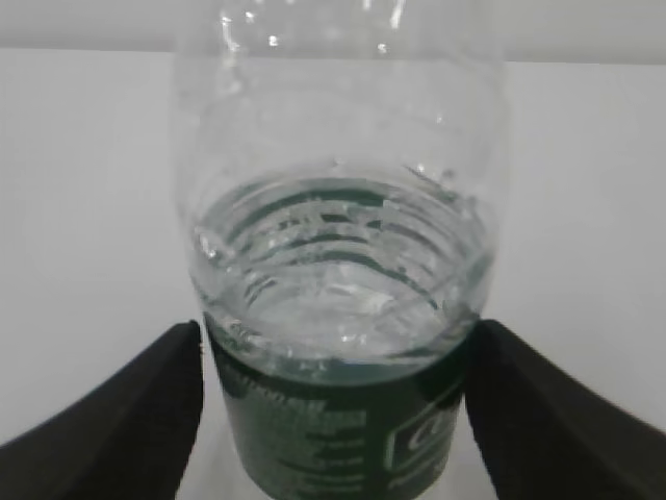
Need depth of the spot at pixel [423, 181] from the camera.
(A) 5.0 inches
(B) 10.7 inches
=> B
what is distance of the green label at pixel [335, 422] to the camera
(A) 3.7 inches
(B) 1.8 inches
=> A
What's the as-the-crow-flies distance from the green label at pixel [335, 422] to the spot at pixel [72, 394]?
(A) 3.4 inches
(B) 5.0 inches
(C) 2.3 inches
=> B
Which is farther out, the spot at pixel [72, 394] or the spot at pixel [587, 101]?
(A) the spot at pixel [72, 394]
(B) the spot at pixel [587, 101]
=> B
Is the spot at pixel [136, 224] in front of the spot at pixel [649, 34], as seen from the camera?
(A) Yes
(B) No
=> A
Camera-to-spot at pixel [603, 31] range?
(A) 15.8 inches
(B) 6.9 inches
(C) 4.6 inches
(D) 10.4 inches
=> A
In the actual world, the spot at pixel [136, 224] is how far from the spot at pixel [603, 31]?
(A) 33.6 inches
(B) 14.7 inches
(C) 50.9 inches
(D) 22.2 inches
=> B
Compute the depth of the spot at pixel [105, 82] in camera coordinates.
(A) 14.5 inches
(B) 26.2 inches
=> A
